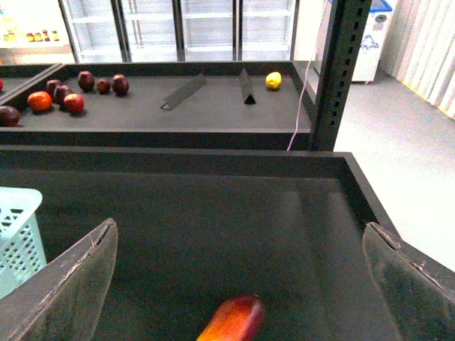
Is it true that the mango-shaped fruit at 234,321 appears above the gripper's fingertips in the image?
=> no
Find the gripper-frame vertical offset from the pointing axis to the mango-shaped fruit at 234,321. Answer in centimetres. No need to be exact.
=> 35 centimetres down
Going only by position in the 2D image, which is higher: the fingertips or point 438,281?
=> the fingertips
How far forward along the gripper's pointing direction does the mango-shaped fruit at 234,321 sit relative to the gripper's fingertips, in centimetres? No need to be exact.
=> 19 centimetres
